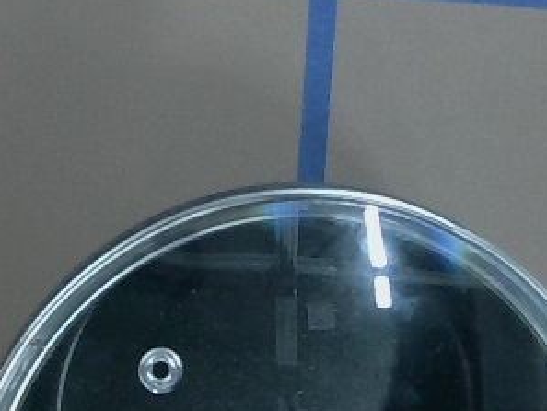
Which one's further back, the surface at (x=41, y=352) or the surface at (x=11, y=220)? surface at (x=11, y=220)
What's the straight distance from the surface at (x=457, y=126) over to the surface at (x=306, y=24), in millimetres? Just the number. 66
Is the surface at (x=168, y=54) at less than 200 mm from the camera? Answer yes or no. no
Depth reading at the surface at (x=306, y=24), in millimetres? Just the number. 305
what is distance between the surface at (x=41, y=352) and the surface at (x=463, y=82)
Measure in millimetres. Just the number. 181
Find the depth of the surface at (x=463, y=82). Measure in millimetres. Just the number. 313
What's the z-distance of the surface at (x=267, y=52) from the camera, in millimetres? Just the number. 304
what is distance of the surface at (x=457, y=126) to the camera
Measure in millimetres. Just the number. 313
